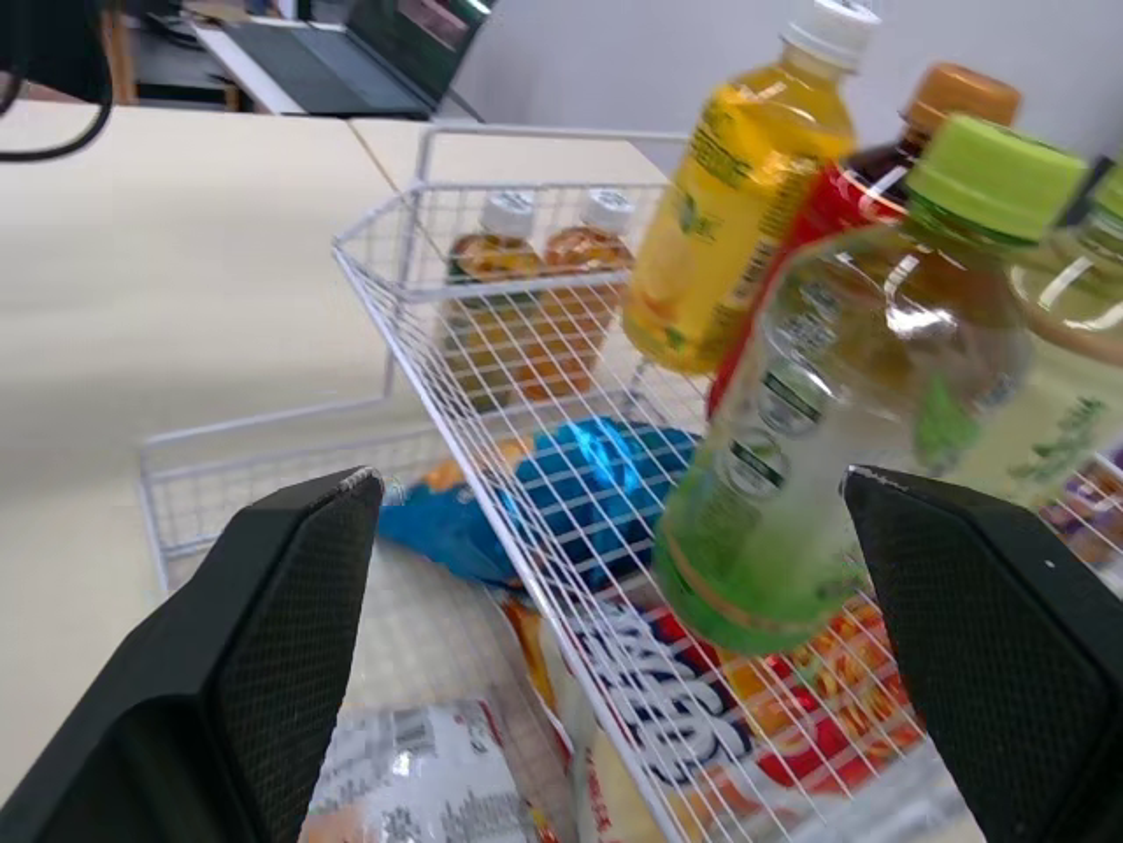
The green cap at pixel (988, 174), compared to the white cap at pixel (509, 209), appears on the right side in the image.
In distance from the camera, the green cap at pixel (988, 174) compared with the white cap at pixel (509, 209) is closer.
